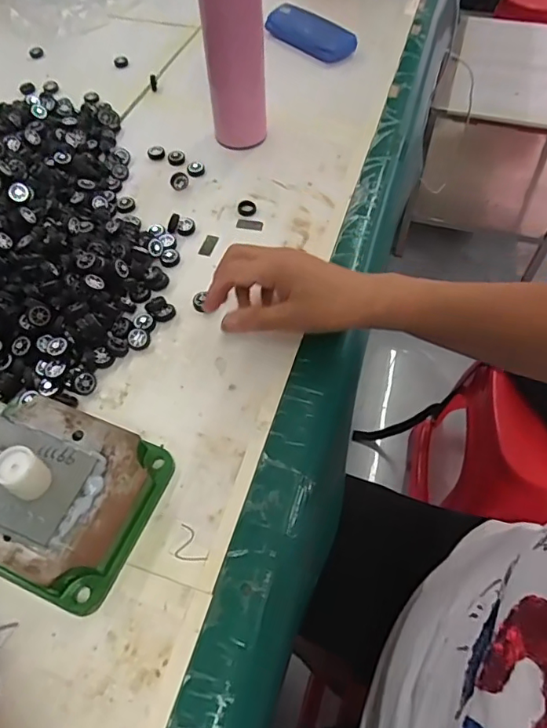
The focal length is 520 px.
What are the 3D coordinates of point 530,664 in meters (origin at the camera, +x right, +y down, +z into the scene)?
(0.115, 0.133, 0.246)

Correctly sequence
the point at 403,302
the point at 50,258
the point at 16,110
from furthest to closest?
1. the point at 16,110
2. the point at 50,258
3. the point at 403,302

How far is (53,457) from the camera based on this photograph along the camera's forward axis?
36.9 cm

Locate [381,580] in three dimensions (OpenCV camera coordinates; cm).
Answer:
(10.9, 21.8, 55.3)

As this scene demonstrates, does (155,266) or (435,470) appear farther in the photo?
(435,470)

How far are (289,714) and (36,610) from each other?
1.948ft

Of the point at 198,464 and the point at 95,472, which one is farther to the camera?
the point at 198,464

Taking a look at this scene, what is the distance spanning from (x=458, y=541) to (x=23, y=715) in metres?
0.403

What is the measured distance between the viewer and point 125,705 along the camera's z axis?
0.330 m

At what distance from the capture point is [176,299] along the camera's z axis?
48.6cm

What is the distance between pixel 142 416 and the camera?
1.398ft

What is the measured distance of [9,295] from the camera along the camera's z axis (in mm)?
444

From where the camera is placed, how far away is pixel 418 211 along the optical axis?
1.397 meters

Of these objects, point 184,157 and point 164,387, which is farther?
point 184,157

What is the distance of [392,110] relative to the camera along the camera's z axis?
65.0cm

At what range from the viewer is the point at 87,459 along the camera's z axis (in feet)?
1.216

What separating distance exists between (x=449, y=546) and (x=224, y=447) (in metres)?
0.281

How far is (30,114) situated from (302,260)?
396 mm

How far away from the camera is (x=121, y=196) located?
0.560 m

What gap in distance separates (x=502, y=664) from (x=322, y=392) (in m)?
0.225

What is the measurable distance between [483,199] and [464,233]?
0.109m

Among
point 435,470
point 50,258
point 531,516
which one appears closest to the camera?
point 50,258

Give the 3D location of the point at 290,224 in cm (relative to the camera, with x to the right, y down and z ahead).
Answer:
(1.8, -14.8, 53.9)
